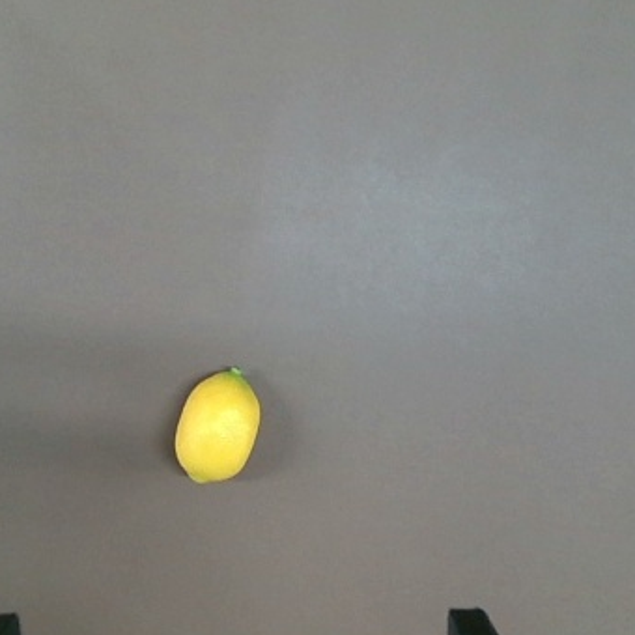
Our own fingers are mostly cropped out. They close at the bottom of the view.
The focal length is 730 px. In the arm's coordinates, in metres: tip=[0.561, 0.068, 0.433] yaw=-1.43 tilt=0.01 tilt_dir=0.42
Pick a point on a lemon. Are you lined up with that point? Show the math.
Lemon: at (219, 415)
Where the gripper would land: (268, 374)
Gap right in the image ≈ -0.037 m
Gap up in the image ≈ -0.023 m
Image right, in the arm's axes = (cos(yaw), sin(yaw)) = (cos(-1.43), sin(-1.43)) = (0.140, -0.990)
Image up, in the arm's axes = (-sin(yaw), cos(yaw)) = (0.990, 0.140)
Move = gap right × image right + gap up × image up = -0.037 × (0.140, -0.990) + (-0.023) × (0.990, 0.140) = (-0.028, 0.033) m
Target = tip + move = (0.561, 0.068) + (-0.028, 0.033) = (0.533, 0.101) m
Distance to move = √((-0.028)² + 0.033²) = 0.043 m
Lined up (within 0.02 m)? 0.043 ≥ 0.02, so no
